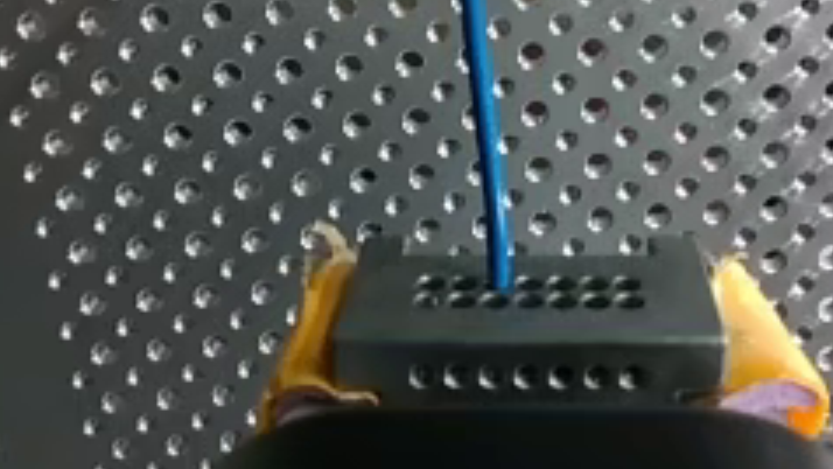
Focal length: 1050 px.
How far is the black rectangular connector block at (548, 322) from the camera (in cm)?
11.8
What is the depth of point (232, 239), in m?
0.367
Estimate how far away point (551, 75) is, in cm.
34.9
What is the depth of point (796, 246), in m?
0.369
